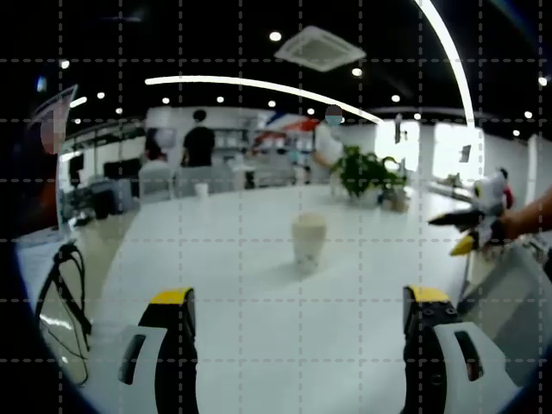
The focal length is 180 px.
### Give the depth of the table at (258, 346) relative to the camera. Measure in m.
0.20

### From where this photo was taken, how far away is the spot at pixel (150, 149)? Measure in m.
1.76

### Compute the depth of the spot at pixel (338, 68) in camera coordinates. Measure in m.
2.76

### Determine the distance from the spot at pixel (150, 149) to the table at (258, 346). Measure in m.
2.62

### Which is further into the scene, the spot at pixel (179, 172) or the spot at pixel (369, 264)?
spot at pixel (179, 172)

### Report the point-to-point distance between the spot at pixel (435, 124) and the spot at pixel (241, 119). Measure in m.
5.88

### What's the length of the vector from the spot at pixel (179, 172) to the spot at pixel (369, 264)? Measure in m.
1.33

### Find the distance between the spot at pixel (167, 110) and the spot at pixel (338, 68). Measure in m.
4.37

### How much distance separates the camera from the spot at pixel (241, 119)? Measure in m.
4.80

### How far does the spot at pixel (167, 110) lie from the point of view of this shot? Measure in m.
3.49

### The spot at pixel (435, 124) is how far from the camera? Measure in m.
3.81

